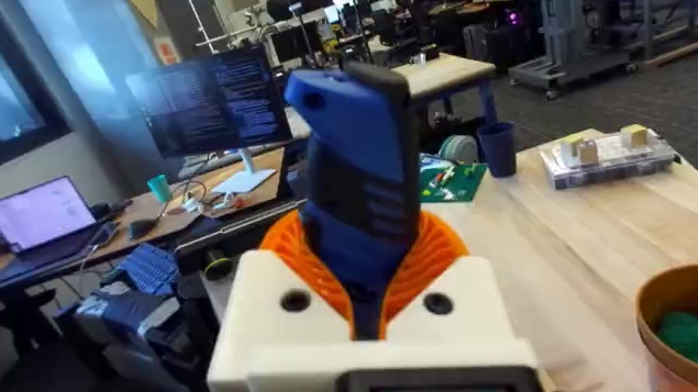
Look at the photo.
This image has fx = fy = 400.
Operator: Tell me the distance between the camera and point (x=524, y=84).
Robot: 13.1 ft or so.
Operator: From point (x=103, y=209), how far is point (x=148, y=121)?
Robot: The distance is about 1.7 ft.
Operator: What distance separates point (x=126, y=165) from the camera?
Robot: The depth is 10.0 ft.
Operator: depth of point (x=442, y=166)
Robot: The camera is 3.2 ft from point (x=442, y=166).
Operator: Looking at this photo, what's the depth of point (x=103, y=209)?
Robot: Somewhere near 6.0 ft.
Operator: Point (x=113, y=104): more than 7 ft from the lens or not?
Robot: Yes
Operator: How do point (x=148, y=121) and point (x=164, y=57) compare, which is closer to the camera?
Robot: Point (x=148, y=121) is the nearer one.
Operator: Based on this photo, what's the distance between point (x=113, y=104) and point (x=164, y=57)?
Robot: The distance is about 1.6 ft.
